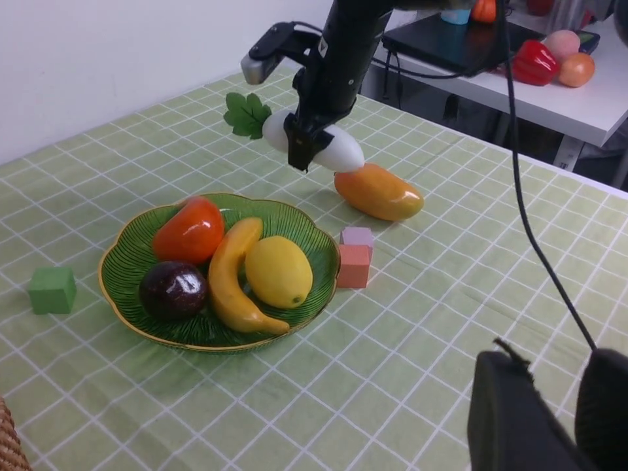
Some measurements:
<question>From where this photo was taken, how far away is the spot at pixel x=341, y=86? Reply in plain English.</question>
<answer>Approximately 59.5 cm.</answer>
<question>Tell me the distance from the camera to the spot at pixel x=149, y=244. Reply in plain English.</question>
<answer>The camera is 66.6 cm from the spot at pixel x=149, y=244.</answer>
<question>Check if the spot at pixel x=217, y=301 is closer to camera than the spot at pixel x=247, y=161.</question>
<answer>yep</answer>
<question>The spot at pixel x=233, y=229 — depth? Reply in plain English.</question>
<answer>Depth: 64.6 cm.</answer>
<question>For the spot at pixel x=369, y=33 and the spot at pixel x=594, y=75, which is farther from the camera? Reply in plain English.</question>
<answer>Probably the spot at pixel x=594, y=75.</answer>
